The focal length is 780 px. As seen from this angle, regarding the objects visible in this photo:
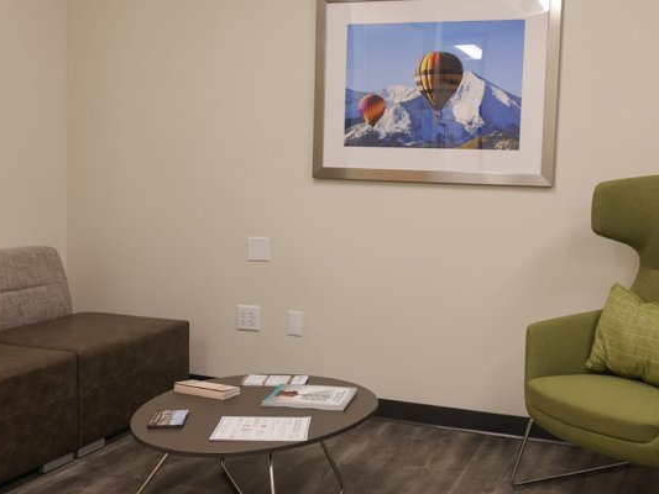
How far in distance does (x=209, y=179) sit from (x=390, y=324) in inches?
45.6

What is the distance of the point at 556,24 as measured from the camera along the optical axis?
318 centimetres

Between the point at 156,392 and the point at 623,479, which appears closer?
the point at 623,479

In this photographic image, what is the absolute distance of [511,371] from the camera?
3402mm

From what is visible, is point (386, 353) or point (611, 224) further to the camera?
point (386, 353)

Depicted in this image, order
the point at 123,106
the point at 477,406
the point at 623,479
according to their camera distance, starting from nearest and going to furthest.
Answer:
1. the point at 623,479
2. the point at 477,406
3. the point at 123,106

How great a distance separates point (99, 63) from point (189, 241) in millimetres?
1043

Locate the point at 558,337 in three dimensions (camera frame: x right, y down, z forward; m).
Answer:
(0.86, 0.34, 2.88)

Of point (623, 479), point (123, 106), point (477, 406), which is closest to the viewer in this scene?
point (623, 479)

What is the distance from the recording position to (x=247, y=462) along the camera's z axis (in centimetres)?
307

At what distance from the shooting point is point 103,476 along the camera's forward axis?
297 centimetres

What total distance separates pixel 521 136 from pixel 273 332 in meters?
1.51

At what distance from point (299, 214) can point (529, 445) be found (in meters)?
1.49

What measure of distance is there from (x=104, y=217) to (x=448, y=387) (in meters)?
2.00

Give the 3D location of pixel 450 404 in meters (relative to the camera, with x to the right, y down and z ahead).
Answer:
(0.55, 0.72, 3.52)

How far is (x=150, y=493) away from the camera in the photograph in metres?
2.80

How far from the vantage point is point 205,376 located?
403 cm

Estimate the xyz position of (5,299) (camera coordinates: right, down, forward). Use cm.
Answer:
(-141, 23, 351)

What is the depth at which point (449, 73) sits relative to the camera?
339 cm

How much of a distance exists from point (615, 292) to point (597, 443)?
704 mm

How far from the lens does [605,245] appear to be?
10.5 ft

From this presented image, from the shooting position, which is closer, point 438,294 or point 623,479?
point 623,479

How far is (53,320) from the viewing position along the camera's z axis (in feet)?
12.1
